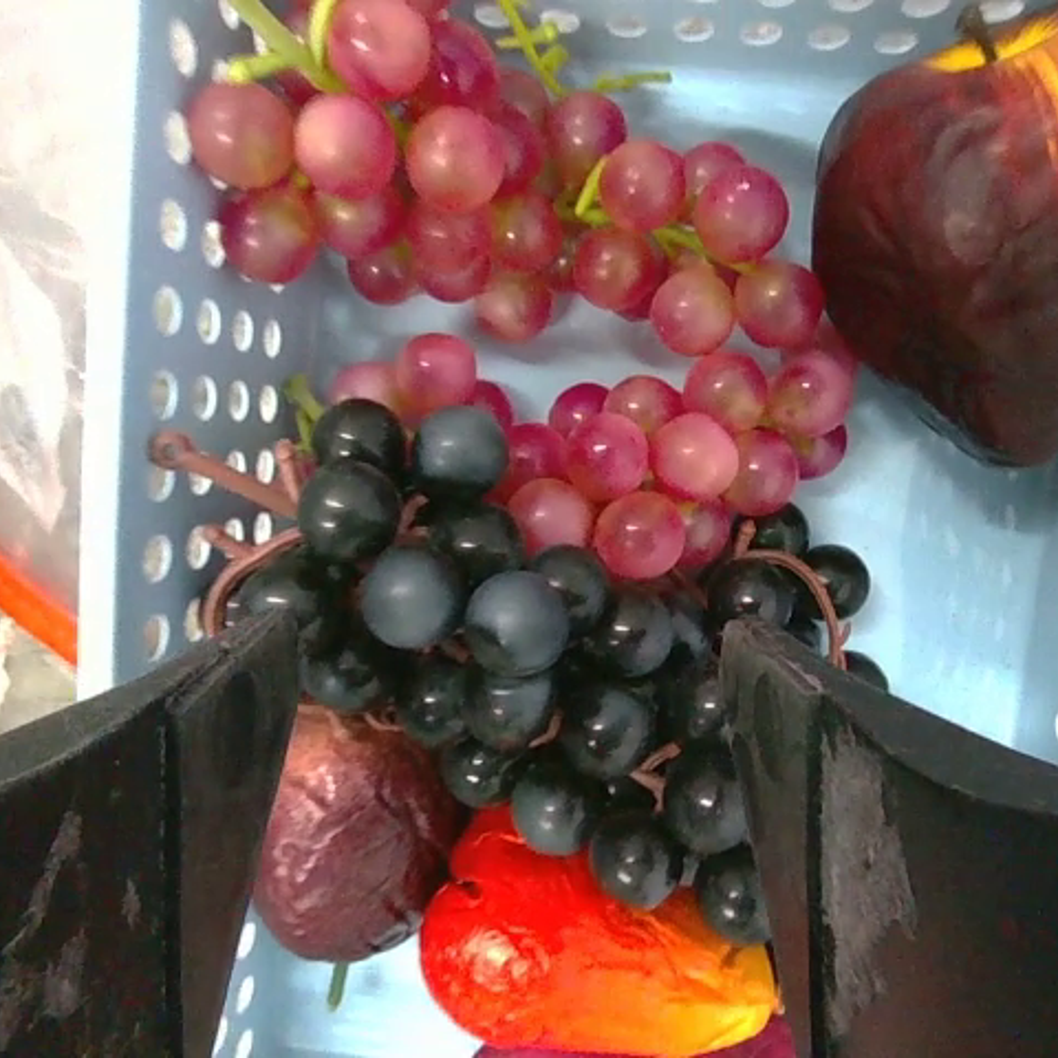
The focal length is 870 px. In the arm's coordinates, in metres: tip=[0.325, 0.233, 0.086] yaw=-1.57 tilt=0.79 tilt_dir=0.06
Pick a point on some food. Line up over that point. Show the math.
Food: at (1023, 225)
Going straight down, the gripper lands at: (525, 620)
Gap right in the picture ≈ 0.083 m
Gap up in the picture ≈ 0.067 m
Picture right, in the arm's axes = (cos(yaw), sin(yaw)) = (cos(-1.57), sin(-1.57)) = (0.001, -1.000)
Picture up, in the arm's axes = (-sin(yaw), cos(yaw)) = (1.000, 0.001)
Move = gap right × picture right + gap up × picture up = 0.083 × (0.001, -1.000) + 0.067 × (1.000, 0.001) = (0.067, -0.083) m
New position = tip + move = (0.325, 0.233) + (0.067, -0.083) = (0.392, 0.150) m
Distance to move = √(0.067² + (-0.083)²) = 0.107 m
Lined up before the move (within 0.02 m)? 0.107 ≥ 0.02, so no
